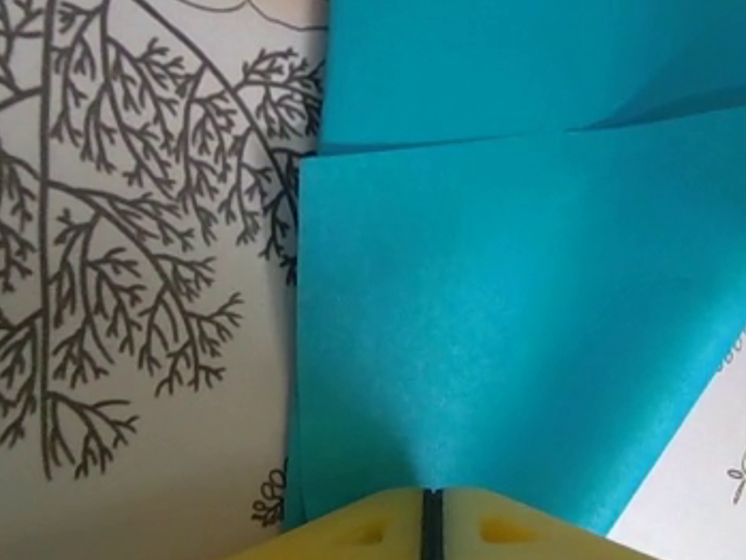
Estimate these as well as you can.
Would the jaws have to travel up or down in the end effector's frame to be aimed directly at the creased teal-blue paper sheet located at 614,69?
up
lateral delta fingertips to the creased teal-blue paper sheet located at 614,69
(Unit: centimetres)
right 2
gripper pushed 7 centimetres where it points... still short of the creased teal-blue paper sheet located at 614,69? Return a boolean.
False
